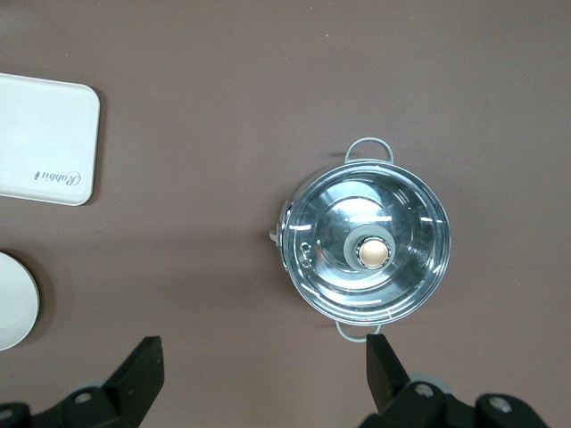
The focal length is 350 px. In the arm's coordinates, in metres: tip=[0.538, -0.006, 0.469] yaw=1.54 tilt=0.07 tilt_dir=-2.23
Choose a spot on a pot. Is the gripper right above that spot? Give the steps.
Pot: pixel (361, 235)
Spot straight below the gripper: (292, 236)
Error right in the picture ≈ 0.096 m
Error up in the picture ≈ 0.008 m
Picture right, in the arm's axes = (cos(yaw), sin(yaw)) = (cos(1.54), sin(1.54)) = (0.031, 1.000)
Picture up, in the arm's axes = (-sin(yaw), cos(yaw)) = (-1.000, 0.031)
Move = error right × picture right + error up × picture up = 0.096 × (0.031, 1.000) + 0.008 × (-1.000, 0.031) = (-0.005, 0.096) m
Target = tip + move = (0.538, -0.006) + (-0.005, 0.096) = (0.533, 0.090) m
Length of the move = √((-0.005)² + 0.096²) = 0.096 m
Lined up (within 0.02 m)? 0.096 ≥ 0.02, so no
